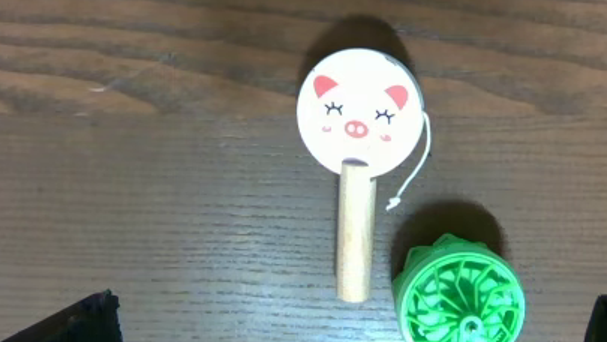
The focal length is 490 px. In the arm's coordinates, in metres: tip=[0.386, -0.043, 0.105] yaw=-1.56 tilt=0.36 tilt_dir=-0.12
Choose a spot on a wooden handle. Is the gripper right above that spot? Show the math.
Wooden handle: pixel (358, 185)
Spot straight below the gripper: (331, 200)
Gap right in the picture: about 0.010 m
Gap up in the picture: about 0.010 m
Picture right, in the arm's axes = (cos(yaw), sin(yaw)) = (cos(-1.56), sin(-1.56)) = (0.011, -1.000)
Picture up, in the arm's axes = (-sin(yaw), cos(yaw)) = (1.000, 0.011)
Move = gap right * picture right + gap up * picture up = 0.010 * (0.011, -1.000) + 0.010 * (1.000, 0.011) = (0.010, -0.010) m
Goal = tip + move = (0.386, -0.043) + (0.010, -0.010) = (0.396, -0.053) m
Distance to move = sqrt(0.010^2 + (-0.010)^2) = 0.014 m
Lined up (within 0.02 m)? 0.014 < 0.02, so yes
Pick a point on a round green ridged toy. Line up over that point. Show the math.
Round green ridged toy: pixel (457, 291)
Spot straight below the gripper: (331, 200)
Gap right in the picture: about 0.049 m
Gap up in the picture: about -0.031 m
Picture right, in the arm's axes = (cos(yaw), sin(yaw)) = (cos(-1.56), sin(-1.56)) = (0.011, -1.000)
Picture up, in the arm's axes = (-sin(yaw), cos(yaw)) = (1.000, 0.011)
Move = gap right * picture right + gap up * picture up = 0.049 * (0.011, -1.000) + (-0.031) * (1.000, 0.011) = (-0.030, -0.049) m
Goal = tip + move = (0.386, -0.043) + (-0.030, -0.049) = (0.356, -0.092) m
Distance to move = sqrt((-0.030)^2 + (-0.049)^2) = 0.057 m
Lined up already (within 0.02 m)? 0.057 >= 0.02, so no
